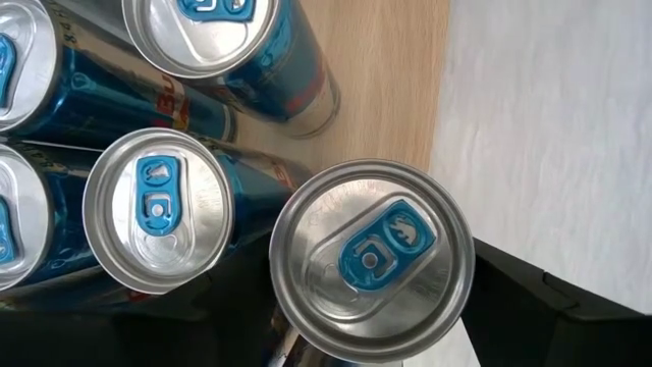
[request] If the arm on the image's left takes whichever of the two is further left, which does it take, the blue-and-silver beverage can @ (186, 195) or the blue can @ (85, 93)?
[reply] The blue can.
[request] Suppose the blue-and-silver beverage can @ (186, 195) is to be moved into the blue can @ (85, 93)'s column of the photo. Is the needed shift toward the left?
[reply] Yes.
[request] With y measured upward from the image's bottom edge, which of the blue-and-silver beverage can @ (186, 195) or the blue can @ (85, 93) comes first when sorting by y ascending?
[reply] The blue-and-silver beverage can.
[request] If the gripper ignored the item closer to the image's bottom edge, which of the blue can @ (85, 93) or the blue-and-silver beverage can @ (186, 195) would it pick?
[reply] The blue can.
